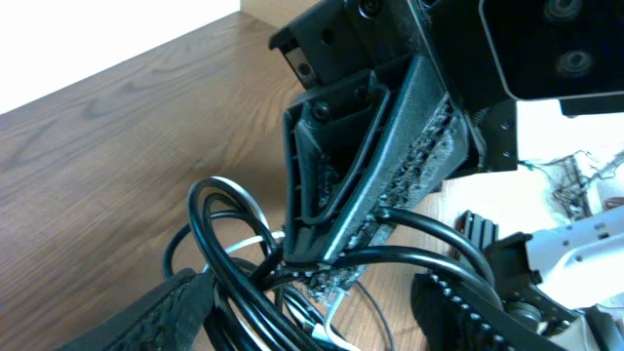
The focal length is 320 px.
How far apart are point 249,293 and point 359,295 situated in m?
0.373

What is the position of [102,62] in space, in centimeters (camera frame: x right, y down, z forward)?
(-41.1, -22.0, 61.0)

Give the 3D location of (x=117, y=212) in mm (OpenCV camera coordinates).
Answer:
(-272, 50, 434)

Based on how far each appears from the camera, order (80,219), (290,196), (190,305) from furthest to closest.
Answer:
(80,219)
(290,196)
(190,305)

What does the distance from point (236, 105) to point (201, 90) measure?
0.081 metres

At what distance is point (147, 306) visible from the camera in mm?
68

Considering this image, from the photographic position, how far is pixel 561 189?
84.50 inches

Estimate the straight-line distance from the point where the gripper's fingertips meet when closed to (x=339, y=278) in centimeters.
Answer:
1.1

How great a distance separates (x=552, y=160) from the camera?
90.50 inches

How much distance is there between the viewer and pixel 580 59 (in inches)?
3.68

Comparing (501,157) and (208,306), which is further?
(501,157)

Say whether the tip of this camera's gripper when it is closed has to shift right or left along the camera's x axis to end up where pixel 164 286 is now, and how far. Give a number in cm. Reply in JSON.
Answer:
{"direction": "left", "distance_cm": 3.6}

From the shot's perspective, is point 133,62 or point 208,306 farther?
point 133,62

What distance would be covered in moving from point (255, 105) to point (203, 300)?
1.964ft

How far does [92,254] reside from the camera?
391 mm

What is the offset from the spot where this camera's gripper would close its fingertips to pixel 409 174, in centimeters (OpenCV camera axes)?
(3.3, -3.4, 1.0)

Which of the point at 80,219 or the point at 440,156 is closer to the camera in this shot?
the point at 440,156

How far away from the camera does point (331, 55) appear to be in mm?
134

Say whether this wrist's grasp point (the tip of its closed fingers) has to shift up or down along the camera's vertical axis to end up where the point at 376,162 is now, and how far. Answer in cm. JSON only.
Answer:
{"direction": "up", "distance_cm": 3.8}

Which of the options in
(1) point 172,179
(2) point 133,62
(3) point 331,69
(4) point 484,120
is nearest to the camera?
(3) point 331,69

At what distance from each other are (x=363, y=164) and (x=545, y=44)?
67mm

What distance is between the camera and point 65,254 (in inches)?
15.10

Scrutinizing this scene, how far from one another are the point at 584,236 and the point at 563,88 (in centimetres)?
25.7

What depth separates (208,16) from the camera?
814mm

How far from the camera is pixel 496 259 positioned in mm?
348

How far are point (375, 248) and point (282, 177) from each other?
457 millimetres

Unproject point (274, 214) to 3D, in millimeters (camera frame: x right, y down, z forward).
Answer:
(-62, 59, 491)
